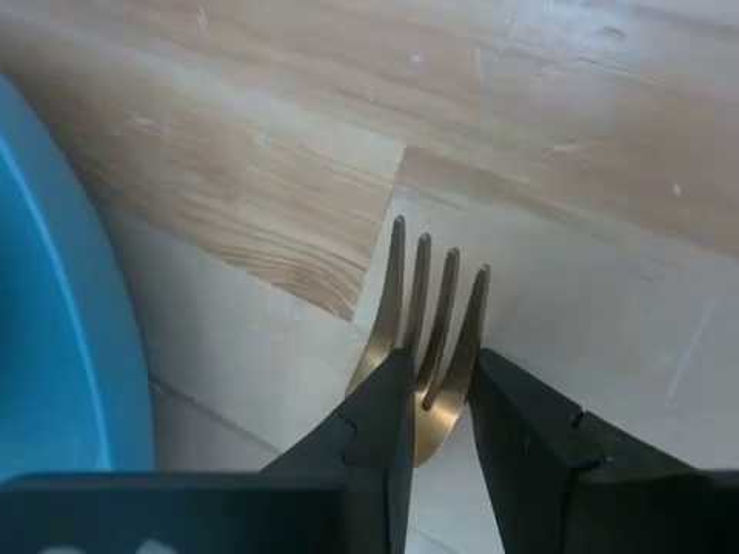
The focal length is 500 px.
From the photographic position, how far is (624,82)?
0.09m

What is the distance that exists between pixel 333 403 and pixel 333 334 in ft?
0.06

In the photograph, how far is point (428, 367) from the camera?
110 mm

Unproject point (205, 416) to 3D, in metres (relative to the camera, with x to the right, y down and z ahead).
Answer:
(-0.047, 0.040, 0.147)

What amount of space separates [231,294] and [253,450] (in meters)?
0.04

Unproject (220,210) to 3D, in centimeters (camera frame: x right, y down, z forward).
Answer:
(-3.8, -1.7, 13.1)

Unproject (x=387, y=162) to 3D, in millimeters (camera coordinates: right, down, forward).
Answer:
(4, -25, 109)

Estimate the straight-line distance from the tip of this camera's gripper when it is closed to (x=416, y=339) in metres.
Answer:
0.008

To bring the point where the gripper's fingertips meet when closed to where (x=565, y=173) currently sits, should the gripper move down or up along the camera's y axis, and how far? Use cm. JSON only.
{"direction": "up", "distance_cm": 3.9}

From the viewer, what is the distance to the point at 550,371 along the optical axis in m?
0.10

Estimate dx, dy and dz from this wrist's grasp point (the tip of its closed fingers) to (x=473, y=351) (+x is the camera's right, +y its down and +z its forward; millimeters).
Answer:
(6, -3, -2)

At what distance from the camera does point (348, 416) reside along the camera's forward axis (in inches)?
2.84

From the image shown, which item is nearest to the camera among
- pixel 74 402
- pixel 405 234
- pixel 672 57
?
pixel 672 57

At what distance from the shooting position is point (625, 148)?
8.9cm

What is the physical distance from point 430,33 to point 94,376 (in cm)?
10.2

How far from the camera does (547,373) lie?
10.3 centimetres

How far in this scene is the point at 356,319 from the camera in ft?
0.39

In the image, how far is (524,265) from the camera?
10.1cm

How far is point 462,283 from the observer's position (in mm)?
107

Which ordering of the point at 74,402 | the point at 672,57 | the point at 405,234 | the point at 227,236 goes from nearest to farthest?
the point at 672,57 < the point at 405,234 < the point at 227,236 < the point at 74,402

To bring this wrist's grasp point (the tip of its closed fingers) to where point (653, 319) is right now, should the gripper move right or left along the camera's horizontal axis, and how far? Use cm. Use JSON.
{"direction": "right", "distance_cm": 3.8}

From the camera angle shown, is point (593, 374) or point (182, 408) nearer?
point (593, 374)

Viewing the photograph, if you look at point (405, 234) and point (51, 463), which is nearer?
point (405, 234)

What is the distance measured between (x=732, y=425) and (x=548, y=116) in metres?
0.07

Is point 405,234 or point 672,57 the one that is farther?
point 405,234

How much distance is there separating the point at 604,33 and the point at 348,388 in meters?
0.09

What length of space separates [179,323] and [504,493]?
10.2cm
